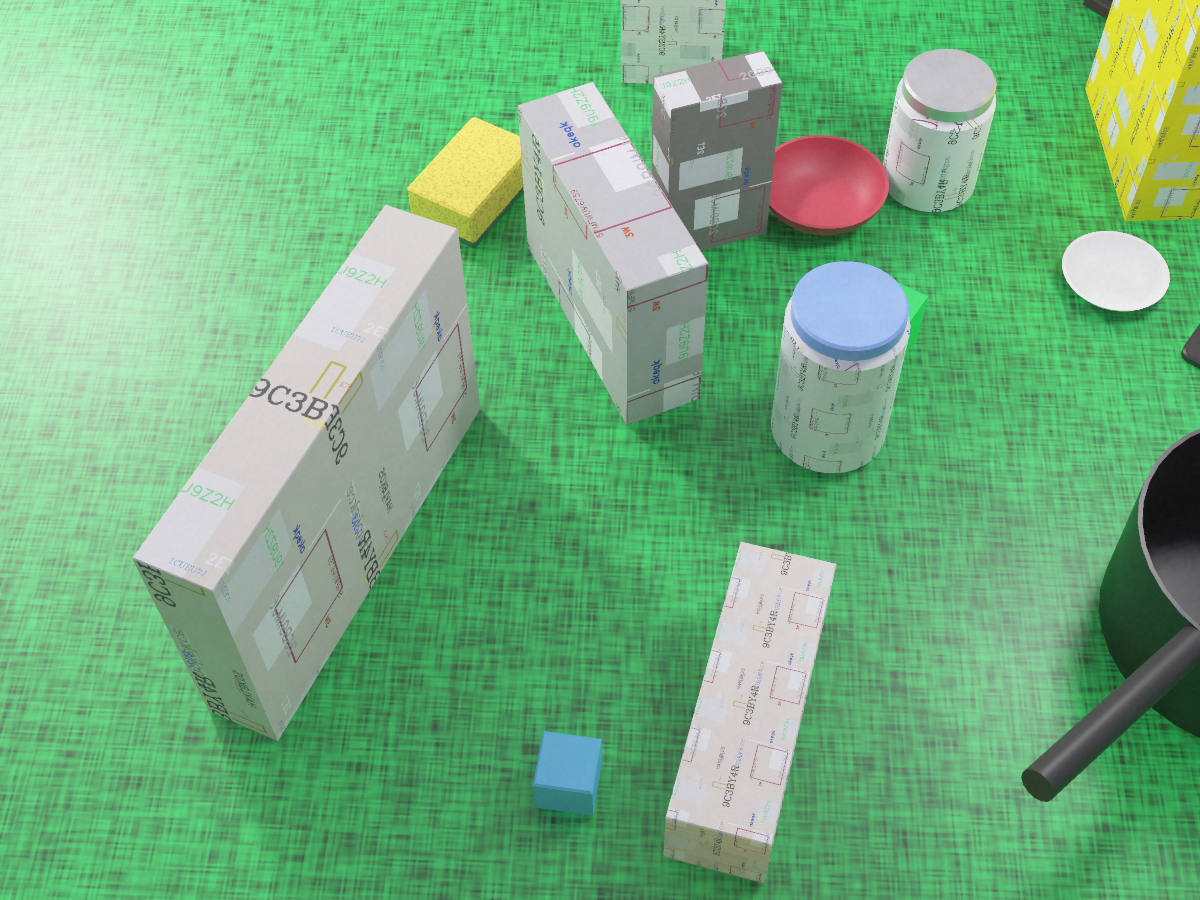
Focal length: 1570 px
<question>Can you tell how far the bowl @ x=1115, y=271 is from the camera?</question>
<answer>Roughly 1296 millimeters.</answer>
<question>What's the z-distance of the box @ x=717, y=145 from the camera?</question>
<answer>Roughly 1224 millimeters.</answer>
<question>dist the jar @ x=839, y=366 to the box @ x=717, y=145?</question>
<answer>Roughly 242 millimeters.</answer>
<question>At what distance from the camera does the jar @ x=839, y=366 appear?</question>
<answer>Roughly 1080 millimeters.</answer>
